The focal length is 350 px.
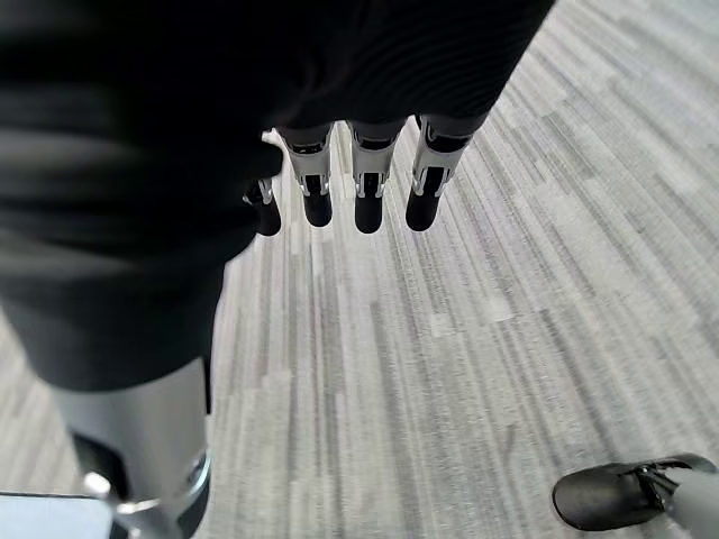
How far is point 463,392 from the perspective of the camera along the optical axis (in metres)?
0.57

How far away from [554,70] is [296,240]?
2.329 ft

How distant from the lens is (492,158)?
0.76 meters

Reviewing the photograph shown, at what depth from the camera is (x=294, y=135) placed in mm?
120

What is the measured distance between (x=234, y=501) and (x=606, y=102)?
3.462 feet

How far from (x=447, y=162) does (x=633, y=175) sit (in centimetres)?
68.8

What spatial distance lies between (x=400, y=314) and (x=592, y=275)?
31.9cm

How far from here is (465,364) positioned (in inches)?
23.21

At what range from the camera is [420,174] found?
149 mm

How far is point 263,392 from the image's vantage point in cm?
73.3

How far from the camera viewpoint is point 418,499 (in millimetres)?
530

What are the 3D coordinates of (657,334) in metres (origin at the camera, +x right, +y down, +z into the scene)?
(0.449, 0.068, 0.502)

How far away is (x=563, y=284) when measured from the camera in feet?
1.92

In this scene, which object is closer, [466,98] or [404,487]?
[466,98]

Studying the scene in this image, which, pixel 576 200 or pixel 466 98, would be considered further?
pixel 576 200

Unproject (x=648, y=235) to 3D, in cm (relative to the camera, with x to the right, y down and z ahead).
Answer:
(48.9, -8.1, 56.4)

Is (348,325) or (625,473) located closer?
(625,473)

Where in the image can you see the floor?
(472, 370)
